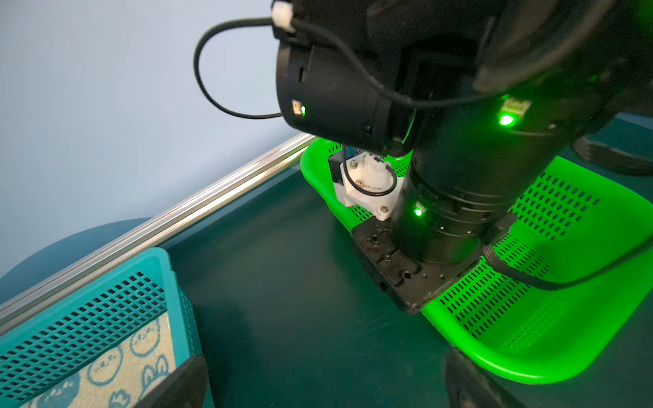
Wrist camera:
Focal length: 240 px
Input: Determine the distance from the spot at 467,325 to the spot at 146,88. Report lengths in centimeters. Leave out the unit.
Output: 52.0
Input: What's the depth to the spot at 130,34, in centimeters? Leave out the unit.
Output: 30.0
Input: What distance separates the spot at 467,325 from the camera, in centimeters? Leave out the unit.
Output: 27.9
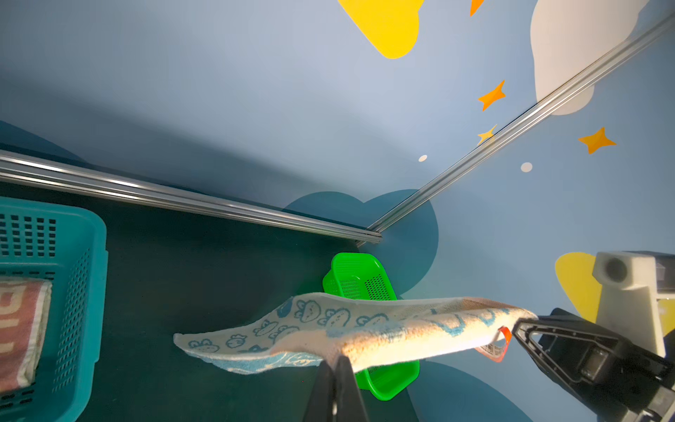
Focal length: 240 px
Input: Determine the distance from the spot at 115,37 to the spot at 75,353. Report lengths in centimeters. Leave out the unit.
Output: 36.8
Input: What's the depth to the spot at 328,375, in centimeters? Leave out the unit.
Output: 7.9
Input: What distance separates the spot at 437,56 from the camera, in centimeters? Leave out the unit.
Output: 42.0
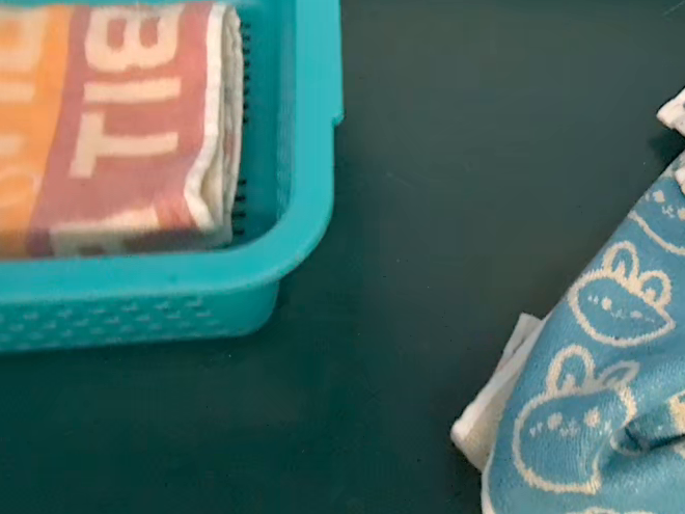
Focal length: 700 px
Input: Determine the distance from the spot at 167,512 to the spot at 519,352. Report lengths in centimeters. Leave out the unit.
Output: 14.8
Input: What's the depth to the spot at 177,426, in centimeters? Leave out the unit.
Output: 31.3
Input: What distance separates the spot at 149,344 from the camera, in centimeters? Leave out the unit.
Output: 33.0
